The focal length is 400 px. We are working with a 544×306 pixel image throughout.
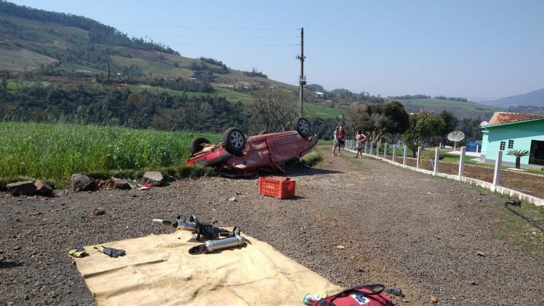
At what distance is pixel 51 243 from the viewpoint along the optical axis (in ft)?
17.6

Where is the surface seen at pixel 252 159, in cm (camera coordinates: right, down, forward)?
(-59, 20, 1221)

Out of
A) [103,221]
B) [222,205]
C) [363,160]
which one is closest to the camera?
[103,221]

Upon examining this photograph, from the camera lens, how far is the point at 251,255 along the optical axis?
5.15 m

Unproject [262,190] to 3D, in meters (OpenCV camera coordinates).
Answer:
(-0.23, 0.90, 9.59)

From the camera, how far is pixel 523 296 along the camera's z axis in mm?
4691

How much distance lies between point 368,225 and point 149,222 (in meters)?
3.81

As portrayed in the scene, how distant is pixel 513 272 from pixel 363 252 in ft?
6.46

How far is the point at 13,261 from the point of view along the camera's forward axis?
186 inches

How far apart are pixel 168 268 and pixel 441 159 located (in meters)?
32.4

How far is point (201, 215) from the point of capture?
7387mm

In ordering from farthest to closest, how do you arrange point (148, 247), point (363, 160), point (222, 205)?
point (363, 160)
point (222, 205)
point (148, 247)

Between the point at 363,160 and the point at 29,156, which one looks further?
the point at 363,160

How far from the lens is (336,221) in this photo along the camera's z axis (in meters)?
7.38

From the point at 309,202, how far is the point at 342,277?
3992mm

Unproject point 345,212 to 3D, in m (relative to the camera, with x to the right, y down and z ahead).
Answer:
(1.46, 1.19, 8.08)

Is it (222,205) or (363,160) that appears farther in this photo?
(363,160)

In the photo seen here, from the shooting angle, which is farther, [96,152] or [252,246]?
[96,152]

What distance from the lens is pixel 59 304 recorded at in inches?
151

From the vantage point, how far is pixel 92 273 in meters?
4.41

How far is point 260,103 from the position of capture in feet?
160

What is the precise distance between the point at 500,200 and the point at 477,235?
146 inches

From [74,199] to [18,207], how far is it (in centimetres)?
109
